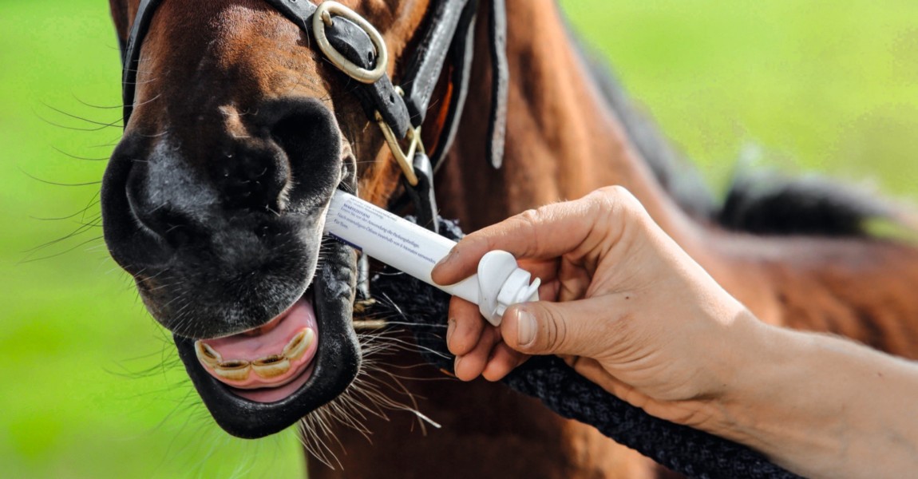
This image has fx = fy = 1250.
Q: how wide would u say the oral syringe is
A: 2.4 centimetres
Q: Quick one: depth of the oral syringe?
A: 63.1 centimetres
